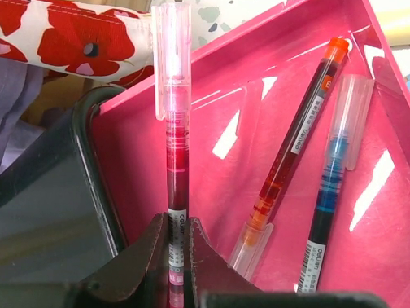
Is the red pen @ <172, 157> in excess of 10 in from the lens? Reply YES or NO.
NO
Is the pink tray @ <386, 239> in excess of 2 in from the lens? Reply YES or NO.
YES
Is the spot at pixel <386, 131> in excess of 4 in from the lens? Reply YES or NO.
YES
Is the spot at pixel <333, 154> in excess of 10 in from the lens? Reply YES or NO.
NO
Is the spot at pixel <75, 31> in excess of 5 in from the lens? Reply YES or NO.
YES
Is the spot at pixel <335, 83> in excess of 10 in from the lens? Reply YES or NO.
NO
